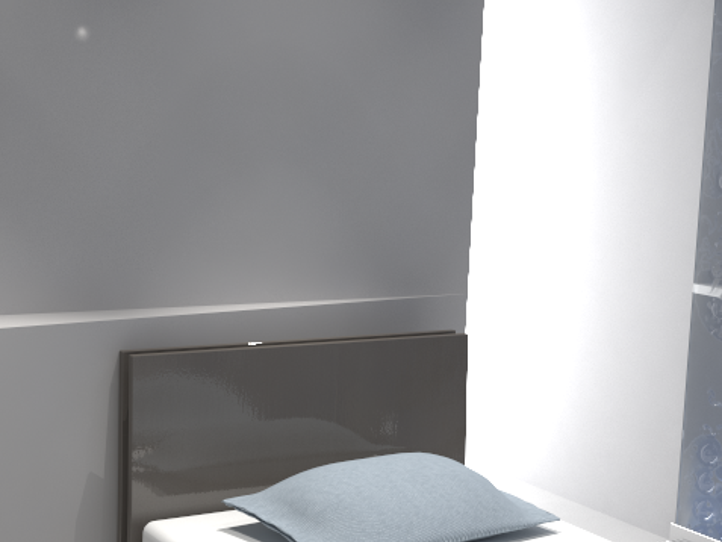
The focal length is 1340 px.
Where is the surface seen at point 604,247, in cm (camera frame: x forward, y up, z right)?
(494, 9, 89)

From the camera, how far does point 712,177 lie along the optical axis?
4485mm

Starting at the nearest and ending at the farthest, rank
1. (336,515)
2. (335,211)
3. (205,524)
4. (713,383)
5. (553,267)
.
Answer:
(336,515) → (205,524) → (335,211) → (713,383) → (553,267)

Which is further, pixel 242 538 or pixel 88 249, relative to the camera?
pixel 88 249

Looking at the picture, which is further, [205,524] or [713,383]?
[713,383]

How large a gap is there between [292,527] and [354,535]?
15 centimetres

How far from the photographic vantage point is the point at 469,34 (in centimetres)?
395

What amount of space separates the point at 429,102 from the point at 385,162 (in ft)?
0.75

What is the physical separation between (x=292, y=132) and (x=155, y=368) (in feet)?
2.61

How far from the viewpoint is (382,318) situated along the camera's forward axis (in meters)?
3.85

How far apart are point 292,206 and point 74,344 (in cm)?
77

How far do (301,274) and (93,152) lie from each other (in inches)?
28.0

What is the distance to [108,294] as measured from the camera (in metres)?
3.42

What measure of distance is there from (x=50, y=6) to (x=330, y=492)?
4.43 ft

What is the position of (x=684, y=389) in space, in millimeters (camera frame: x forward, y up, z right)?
(4643, -404, 1101)

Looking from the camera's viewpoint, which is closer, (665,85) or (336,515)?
(336,515)

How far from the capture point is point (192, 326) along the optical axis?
3.44 meters

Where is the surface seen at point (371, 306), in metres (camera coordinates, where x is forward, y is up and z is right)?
(3.82, -0.10, 0.03)

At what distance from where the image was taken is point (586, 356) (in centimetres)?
504

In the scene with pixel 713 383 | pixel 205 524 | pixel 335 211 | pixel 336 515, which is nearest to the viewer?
pixel 336 515

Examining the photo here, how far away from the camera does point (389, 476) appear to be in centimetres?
322

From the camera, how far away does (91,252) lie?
133 inches

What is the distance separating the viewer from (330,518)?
3.04m
